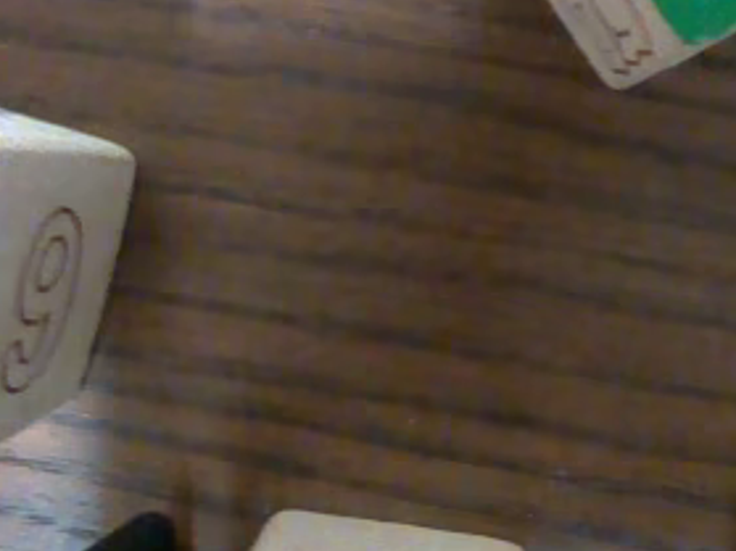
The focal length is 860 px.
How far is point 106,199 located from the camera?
0.089 m

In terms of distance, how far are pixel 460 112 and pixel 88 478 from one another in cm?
5.8

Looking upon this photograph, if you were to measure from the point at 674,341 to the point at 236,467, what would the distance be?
51 mm

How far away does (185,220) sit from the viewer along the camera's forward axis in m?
0.096

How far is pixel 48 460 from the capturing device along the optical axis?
101mm

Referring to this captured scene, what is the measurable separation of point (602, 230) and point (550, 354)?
1.5 cm

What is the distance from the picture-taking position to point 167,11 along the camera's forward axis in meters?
0.094

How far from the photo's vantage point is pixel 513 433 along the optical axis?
95 mm

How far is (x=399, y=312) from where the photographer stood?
9.5 cm

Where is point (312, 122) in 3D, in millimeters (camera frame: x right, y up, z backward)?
(-6, 17, -93)

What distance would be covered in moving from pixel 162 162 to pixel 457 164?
1.26 inches

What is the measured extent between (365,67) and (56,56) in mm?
33

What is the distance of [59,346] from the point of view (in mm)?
89

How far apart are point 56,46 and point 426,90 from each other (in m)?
0.040

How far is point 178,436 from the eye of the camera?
0.324 ft

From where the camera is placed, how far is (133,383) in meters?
0.099

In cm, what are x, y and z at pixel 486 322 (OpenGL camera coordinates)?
(1.3, -0.5, -9.4)

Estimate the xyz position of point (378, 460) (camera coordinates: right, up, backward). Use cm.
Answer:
(0.1, -2.1, -9.7)
